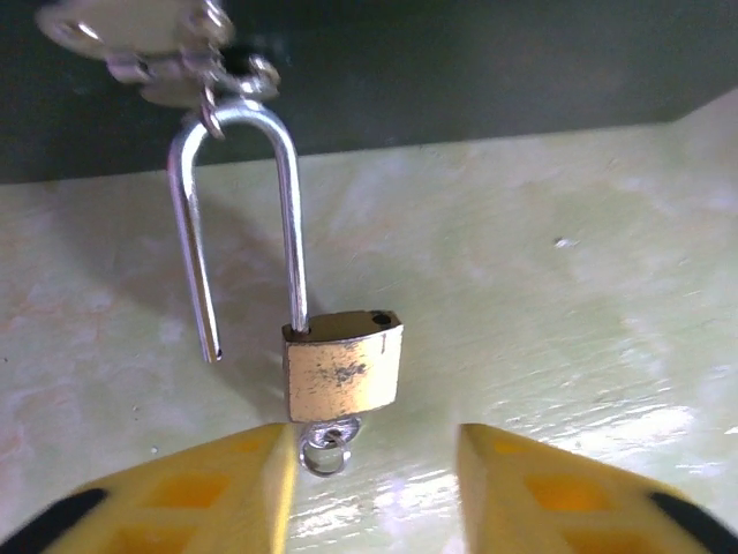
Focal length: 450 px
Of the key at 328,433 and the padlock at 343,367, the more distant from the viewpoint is the key.
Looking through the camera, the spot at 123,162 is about 125 millimeters away.
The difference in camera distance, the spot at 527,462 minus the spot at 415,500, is -60 millimeters.
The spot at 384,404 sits 123 millimeters from the camera.
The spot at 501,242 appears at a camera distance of 130 millimeters.
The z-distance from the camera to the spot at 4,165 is 118 millimeters.
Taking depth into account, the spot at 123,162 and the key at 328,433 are 96 millimeters apart.
